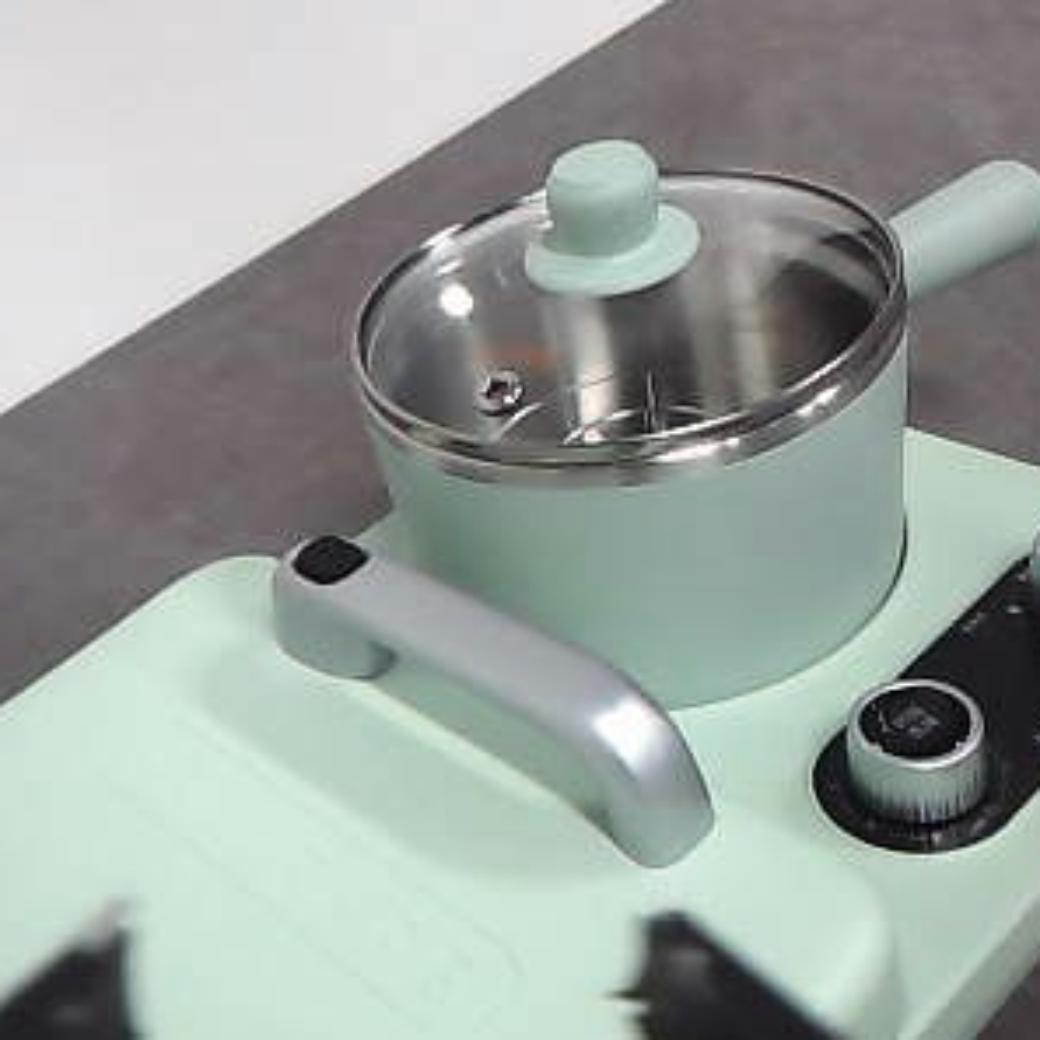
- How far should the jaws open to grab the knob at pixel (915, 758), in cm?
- Best guess: 3.2cm.
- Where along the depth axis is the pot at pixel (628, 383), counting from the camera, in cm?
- It's roughly 45.2cm from the lens.
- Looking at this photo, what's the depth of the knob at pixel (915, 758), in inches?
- Looks like 15.5in.
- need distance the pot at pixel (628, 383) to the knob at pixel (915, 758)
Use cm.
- Around 13.1cm, point to point.
